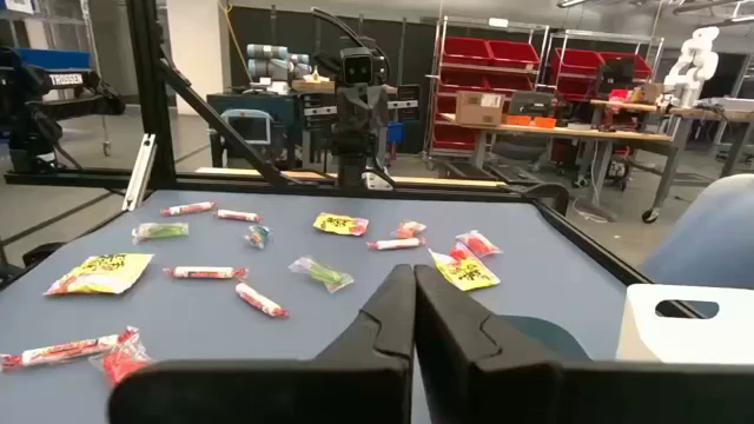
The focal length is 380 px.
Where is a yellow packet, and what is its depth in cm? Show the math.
Location: (338, 224)
Endpoints: (316, 221), (365, 228)
Span in pixels = √((365 - 316)² + (228 - 221)²) = 49 px
Physical span ≈ 8.0 cm
Depth = focal length × physical span / span in pixels = 380 × 8.0 / 49 = 62.0 cm
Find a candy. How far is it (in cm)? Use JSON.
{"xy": [255, 299], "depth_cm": 39.3}
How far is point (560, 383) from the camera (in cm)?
3.6
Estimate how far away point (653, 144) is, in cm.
311.5
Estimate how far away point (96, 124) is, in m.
4.48
